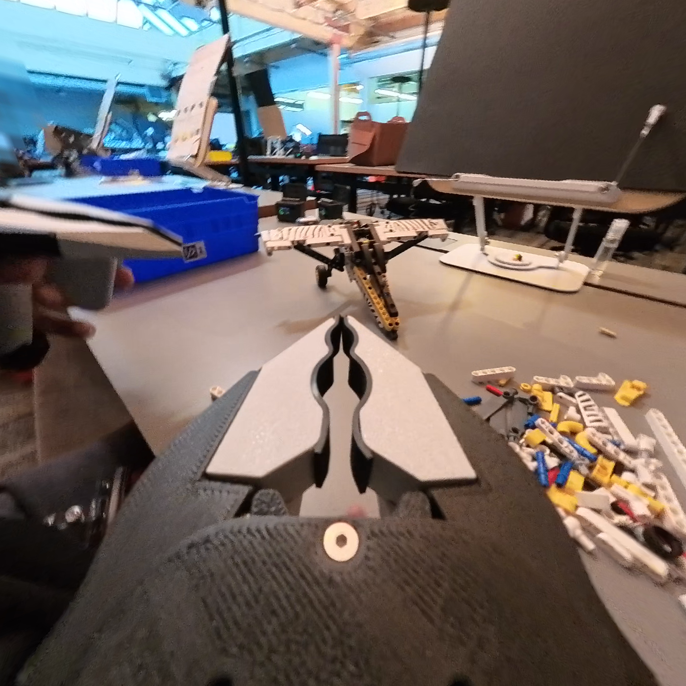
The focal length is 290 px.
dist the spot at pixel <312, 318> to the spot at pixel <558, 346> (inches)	11
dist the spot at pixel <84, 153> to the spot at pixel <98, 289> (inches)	111
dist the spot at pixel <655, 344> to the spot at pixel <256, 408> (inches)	18
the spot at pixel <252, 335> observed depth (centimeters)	33
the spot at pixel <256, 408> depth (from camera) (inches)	3
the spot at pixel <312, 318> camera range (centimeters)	37
